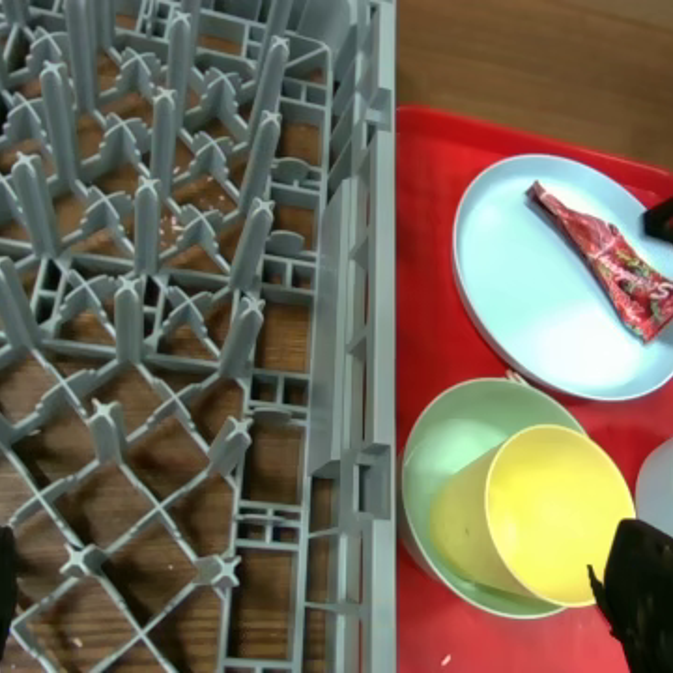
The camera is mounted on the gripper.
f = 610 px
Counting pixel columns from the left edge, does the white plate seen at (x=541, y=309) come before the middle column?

No.

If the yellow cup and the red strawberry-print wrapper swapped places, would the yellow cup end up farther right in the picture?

Yes.

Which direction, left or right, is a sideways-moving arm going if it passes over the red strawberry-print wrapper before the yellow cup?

Left.

